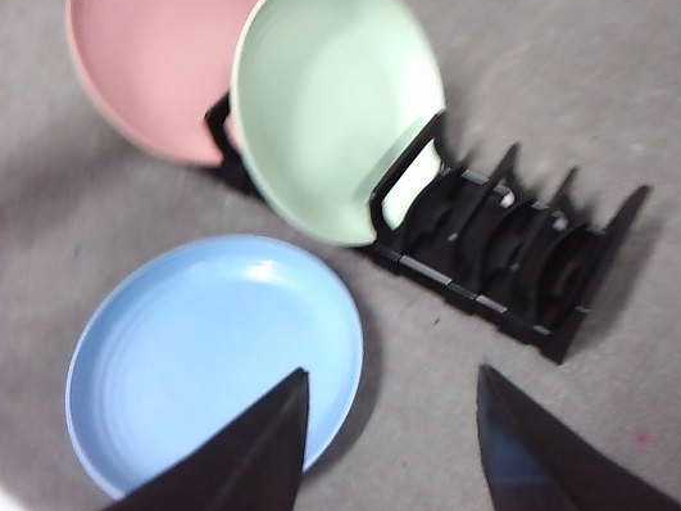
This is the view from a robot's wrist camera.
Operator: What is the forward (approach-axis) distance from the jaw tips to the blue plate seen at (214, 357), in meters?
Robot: 0.260 m in the pointing direction.
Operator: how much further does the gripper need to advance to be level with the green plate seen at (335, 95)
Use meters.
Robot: About 0.367 m, forward only.
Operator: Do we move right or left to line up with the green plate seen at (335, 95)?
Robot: I'm going with left.
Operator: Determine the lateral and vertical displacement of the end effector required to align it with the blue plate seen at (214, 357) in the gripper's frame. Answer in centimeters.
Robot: Move 12.8 cm left and 15.5 cm down.
